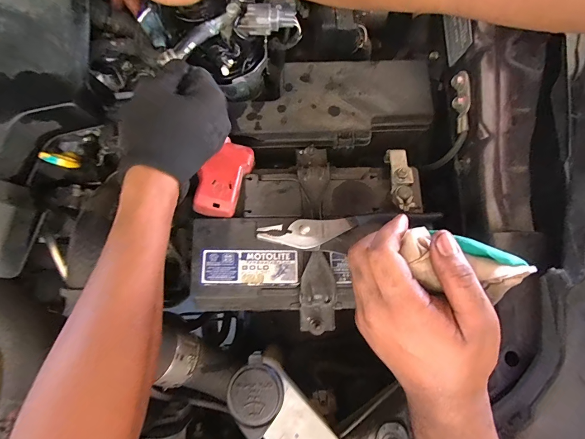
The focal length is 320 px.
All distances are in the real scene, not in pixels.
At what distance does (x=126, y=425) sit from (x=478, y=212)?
1.251ft

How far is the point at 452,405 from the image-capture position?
0.214 meters

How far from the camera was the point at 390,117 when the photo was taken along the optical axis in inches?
16.40

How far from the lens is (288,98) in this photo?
41.3 centimetres

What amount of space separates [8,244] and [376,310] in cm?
34.7

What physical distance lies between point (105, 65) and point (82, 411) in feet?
1.294

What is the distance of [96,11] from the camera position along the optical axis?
38.8 centimetres

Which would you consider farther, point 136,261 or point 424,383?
point 136,261

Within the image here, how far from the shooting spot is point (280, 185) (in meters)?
0.375

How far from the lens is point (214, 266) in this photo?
354 mm

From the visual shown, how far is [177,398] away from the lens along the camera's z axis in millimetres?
387

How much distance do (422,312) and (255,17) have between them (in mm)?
326

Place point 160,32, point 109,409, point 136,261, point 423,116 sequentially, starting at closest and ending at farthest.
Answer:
1. point 109,409
2. point 136,261
3. point 160,32
4. point 423,116

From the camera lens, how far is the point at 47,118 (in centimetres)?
31.6

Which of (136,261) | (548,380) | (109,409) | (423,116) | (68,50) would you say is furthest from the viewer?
(423,116)

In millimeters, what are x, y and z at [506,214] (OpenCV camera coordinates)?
(230, -5, 345)

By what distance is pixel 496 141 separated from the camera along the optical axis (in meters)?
0.351

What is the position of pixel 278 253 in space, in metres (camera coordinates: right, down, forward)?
(-0.016, 0.038, 0.359)

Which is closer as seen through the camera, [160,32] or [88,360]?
[88,360]

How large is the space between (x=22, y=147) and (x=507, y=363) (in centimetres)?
51.4

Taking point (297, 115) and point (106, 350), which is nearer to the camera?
point (106, 350)

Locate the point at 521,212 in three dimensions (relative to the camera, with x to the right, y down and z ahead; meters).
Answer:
(0.248, -0.008, 0.346)

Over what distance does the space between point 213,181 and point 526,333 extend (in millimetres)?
357
